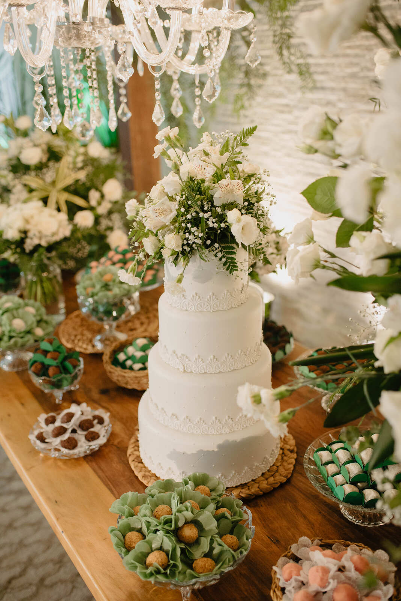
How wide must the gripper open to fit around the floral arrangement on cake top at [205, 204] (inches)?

11.8 in

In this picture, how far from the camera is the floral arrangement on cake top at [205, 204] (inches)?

58.6 in

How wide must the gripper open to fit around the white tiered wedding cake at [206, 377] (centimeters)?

24.5 cm

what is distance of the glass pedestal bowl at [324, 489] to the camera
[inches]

60.6 in

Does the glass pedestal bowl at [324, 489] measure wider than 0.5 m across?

no

